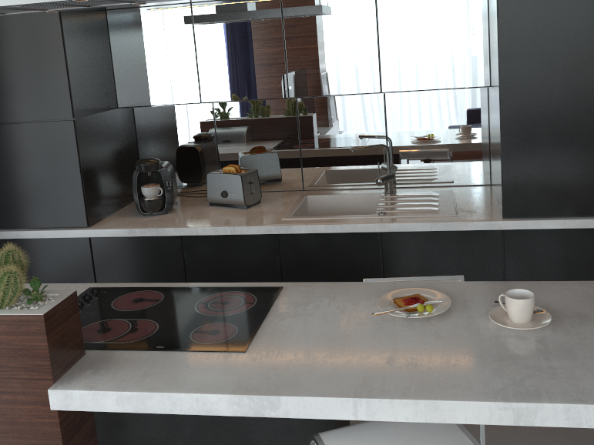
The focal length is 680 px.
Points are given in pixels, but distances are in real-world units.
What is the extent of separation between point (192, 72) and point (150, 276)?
3.66 feet

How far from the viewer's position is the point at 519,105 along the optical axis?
2.94m

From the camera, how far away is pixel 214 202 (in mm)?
3739

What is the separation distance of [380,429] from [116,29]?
108 inches

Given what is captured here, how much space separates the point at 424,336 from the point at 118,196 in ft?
7.62

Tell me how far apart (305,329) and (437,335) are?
1.32 feet

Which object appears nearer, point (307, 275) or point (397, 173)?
point (307, 275)

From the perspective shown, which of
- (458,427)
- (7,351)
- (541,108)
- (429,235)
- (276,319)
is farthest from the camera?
(429,235)

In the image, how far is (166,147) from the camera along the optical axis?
159 inches

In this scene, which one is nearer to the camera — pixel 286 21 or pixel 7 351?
pixel 7 351

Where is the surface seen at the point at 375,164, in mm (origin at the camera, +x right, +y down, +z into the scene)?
(444, -328, 3821)

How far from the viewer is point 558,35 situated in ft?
9.25

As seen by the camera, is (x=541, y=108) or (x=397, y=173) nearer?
(x=541, y=108)

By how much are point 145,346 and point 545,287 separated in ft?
4.32

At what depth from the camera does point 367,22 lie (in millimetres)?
3418

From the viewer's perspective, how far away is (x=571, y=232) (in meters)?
3.05

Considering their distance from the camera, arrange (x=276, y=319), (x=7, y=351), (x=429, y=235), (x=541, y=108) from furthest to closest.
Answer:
1. (x=429, y=235)
2. (x=541, y=108)
3. (x=276, y=319)
4. (x=7, y=351)

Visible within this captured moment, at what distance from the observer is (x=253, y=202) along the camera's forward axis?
12.1 ft

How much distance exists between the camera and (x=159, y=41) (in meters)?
3.67

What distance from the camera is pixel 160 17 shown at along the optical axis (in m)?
3.63

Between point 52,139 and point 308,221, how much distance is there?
135 cm

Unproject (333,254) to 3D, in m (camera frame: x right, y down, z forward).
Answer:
(0.17, 0.15, 3.30)

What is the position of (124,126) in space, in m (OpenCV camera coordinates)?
(-0.99, -0.55, 3.91)
